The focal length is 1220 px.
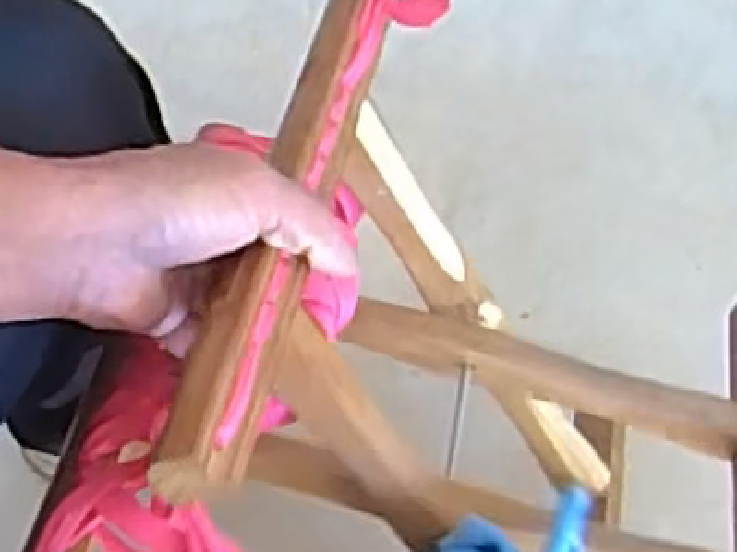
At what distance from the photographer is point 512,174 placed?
40.46 inches

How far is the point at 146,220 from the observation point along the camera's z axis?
453 mm

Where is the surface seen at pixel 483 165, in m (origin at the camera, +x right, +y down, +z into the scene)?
(0.096, -0.092, 1.032)

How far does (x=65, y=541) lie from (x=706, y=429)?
0.355 metres

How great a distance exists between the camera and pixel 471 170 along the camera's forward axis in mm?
1030

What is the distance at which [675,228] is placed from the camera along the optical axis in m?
1.002

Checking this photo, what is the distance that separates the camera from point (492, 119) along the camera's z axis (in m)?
1.044

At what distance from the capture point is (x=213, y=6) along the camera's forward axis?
3.406 ft

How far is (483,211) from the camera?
1019 mm

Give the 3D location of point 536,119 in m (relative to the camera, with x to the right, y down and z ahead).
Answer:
(0.142, -0.131, 1.044)

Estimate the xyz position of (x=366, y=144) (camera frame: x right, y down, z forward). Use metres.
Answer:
(-0.001, -0.063, 0.595)

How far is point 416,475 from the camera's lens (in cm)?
54.8

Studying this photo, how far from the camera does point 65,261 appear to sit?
445 millimetres
